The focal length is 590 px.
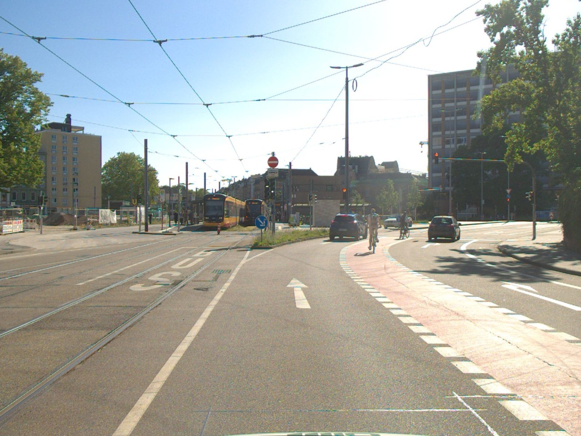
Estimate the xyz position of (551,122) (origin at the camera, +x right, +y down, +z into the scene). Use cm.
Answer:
(1571, -550, 3500)

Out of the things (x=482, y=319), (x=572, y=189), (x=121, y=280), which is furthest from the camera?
(x=572, y=189)

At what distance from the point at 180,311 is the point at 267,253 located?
14394mm

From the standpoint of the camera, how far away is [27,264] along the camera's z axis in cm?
1901

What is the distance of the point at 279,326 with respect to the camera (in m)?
8.28

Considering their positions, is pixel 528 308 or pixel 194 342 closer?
pixel 194 342

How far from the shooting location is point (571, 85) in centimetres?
3824

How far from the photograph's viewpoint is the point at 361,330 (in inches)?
314

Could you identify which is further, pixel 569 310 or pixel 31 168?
pixel 31 168

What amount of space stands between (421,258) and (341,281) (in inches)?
361

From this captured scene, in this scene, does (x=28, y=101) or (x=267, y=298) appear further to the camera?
(x=28, y=101)

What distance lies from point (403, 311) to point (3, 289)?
824 cm

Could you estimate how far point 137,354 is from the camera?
6618mm

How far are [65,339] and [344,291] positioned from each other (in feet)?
19.5

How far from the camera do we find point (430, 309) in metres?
9.77

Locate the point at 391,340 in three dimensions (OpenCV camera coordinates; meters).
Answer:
(1.26, 1.46, 7.30)

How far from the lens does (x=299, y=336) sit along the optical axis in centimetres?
745

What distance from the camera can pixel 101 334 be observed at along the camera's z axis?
7665 mm

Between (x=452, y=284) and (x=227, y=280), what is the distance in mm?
5252

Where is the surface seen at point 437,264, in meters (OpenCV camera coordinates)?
(4.98, 1.49, 19.78)

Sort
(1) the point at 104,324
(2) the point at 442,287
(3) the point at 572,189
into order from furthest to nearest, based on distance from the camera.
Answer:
(3) the point at 572,189, (2) the point at 442,287, (1) the point at 104,324

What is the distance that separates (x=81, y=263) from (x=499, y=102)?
29.2 m

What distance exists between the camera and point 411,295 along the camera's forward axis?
11504 mm
